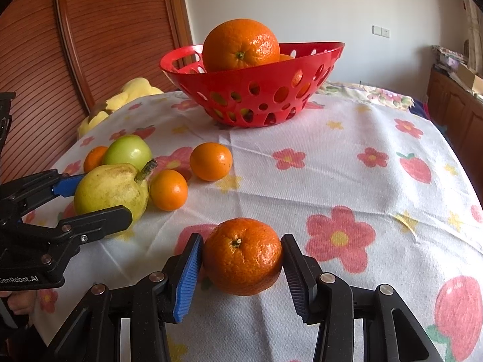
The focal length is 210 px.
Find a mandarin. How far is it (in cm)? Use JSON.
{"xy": [242, 255], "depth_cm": 9.4}
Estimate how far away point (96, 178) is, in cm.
12.2
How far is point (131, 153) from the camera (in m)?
0.16
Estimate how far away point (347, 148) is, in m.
0.20
